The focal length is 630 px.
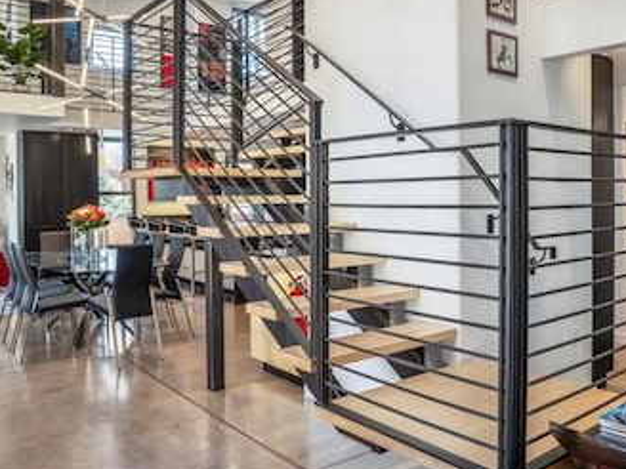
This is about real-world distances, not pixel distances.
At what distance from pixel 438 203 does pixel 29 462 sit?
256 centimetres

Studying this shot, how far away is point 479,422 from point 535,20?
2460 mm

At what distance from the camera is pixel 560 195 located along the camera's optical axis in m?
3.91

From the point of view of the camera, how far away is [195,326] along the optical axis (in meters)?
6.68

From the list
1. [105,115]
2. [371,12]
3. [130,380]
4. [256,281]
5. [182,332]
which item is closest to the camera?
[256,281]

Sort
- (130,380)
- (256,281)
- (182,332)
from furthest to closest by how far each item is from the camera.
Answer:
(182,332)
(130,380)
(256,281)

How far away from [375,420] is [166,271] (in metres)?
4.73

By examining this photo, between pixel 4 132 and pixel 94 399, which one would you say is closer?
pixel 94 399

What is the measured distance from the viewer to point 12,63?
7.72 metres

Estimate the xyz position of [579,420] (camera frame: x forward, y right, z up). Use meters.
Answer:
(2.48, 1.04, -0.72)

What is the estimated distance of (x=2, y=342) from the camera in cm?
608

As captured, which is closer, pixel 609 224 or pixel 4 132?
pixel 609 224

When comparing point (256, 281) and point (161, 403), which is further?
point (161, 403)

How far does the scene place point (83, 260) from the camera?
20.6ft

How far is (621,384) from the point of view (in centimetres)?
426

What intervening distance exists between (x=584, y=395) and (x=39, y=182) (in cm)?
876

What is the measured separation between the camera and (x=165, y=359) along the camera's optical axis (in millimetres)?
5419

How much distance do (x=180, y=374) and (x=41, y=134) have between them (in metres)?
6.10

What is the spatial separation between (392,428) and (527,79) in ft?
7.44

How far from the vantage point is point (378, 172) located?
3775 mm

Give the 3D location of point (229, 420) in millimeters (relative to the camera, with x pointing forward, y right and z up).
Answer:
(3971, -505, -1133)

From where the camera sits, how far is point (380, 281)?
3.45 meters

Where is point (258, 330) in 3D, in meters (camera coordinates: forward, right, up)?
(3.64, -0.31, -0.54)
